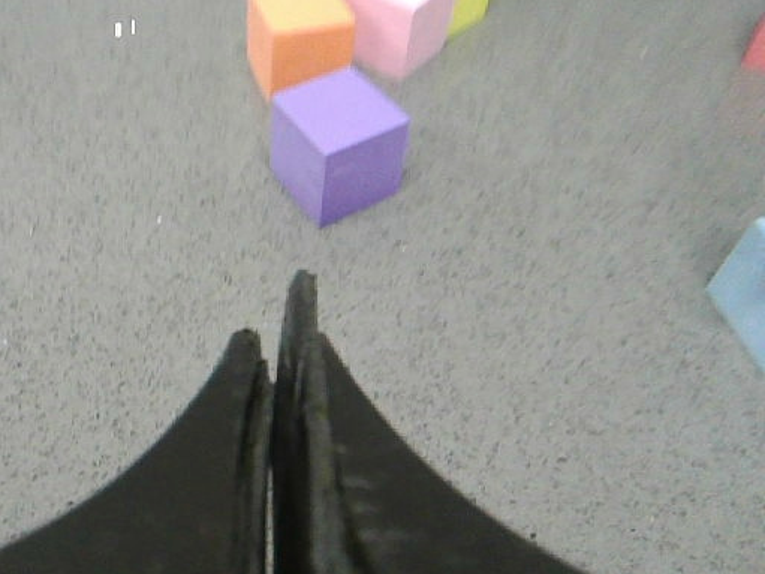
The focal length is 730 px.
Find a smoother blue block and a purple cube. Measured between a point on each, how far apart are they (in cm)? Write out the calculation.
Smoother blue block: at (737, 288), depth ≈ 39.5 cm
Purple cube: at (340, 132), depth ≈ 41.2 cm
Gap in the image plane ≈ 22.7 cm
Depth gap = 41.2 − 39.5 = 1.7 cm
Distance = √(gap in the image plane² + depth gap²) = √(22.7² + 1.7²) = 22.8 cm
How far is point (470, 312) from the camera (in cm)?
40.2
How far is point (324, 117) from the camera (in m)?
0.421
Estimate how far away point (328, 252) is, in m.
0.430
